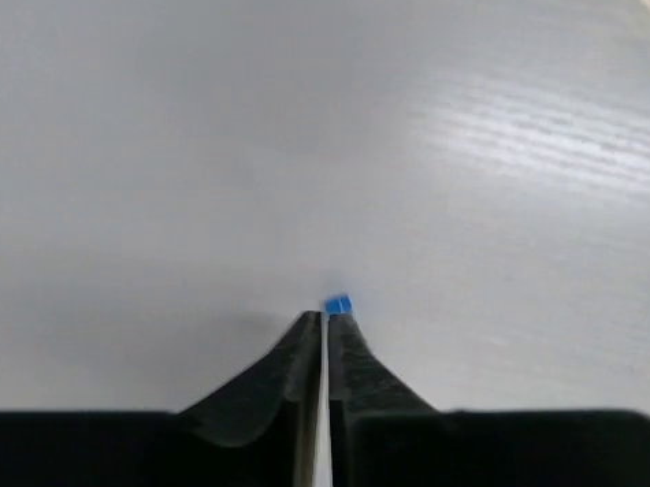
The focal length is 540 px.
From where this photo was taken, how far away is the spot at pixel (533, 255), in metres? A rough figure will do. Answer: Looks like 0.19 metres.
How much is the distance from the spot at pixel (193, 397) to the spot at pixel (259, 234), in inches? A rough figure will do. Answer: That's roughly 3 inches.
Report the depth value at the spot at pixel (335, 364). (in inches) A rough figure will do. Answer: I'd say 4 inches.
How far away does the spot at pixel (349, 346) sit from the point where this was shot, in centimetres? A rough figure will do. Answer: It's roughly 11 centimetres from the lens.
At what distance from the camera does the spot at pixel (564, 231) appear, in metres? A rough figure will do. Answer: I'd say 0.19 metres.
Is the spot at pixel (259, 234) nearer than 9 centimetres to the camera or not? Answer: no
